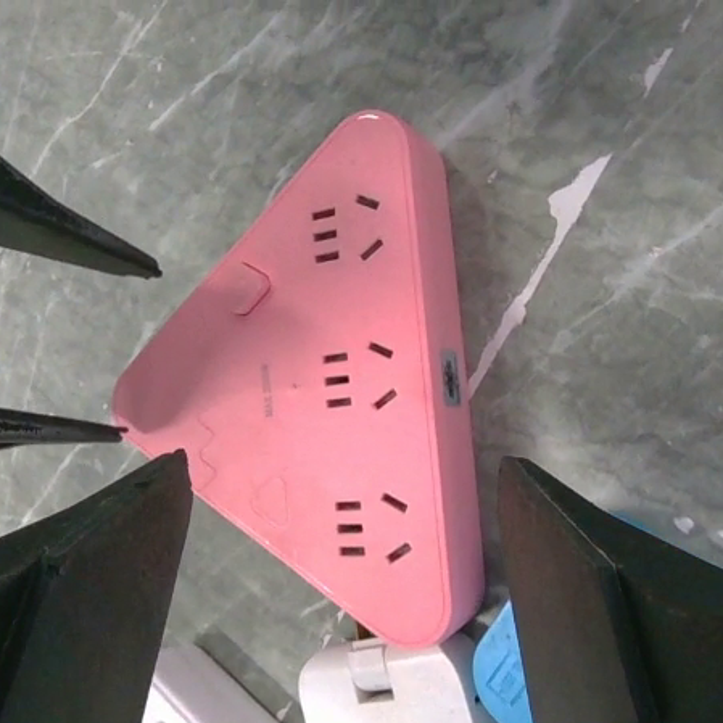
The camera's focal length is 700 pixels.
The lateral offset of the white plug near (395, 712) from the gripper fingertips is 13 mm to the right.
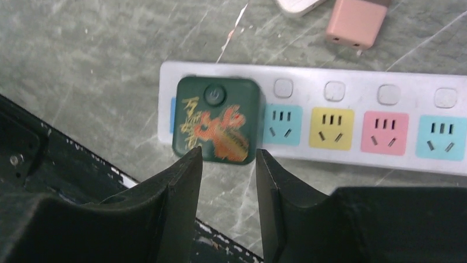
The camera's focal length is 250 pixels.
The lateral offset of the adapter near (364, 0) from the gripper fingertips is 107 mm to the right.
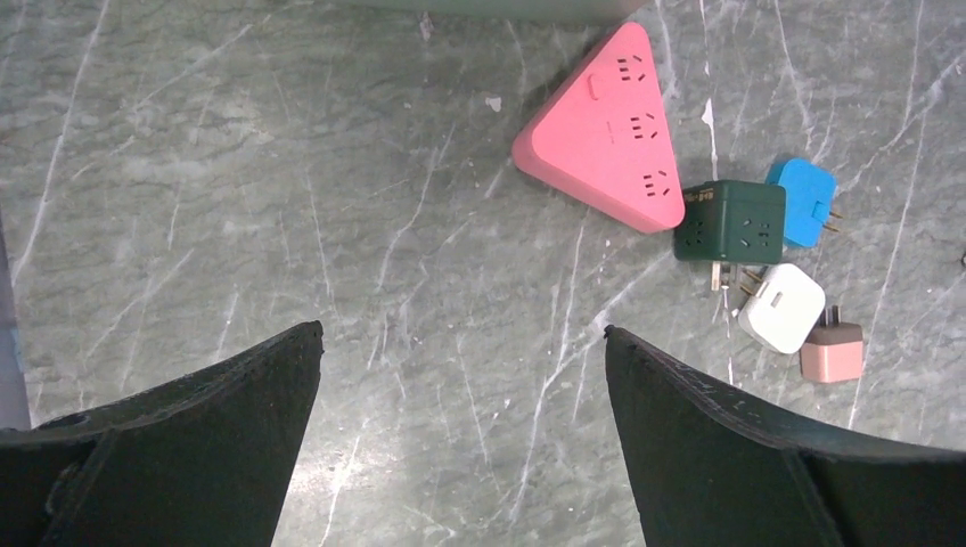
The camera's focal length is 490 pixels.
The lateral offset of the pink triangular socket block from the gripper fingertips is 79 mm to the right.
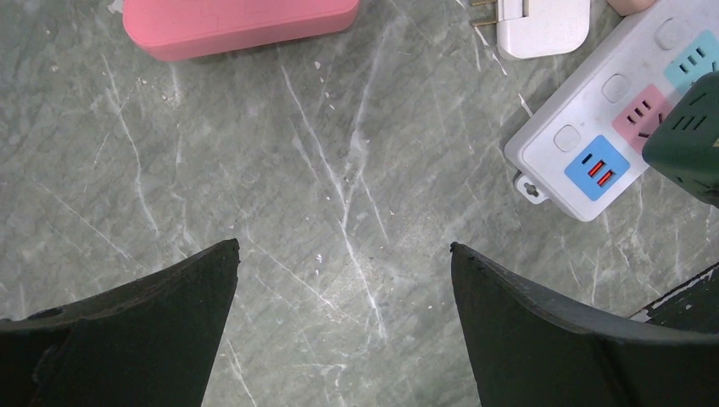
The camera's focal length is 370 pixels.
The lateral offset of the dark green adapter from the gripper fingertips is 159 mm to the right.
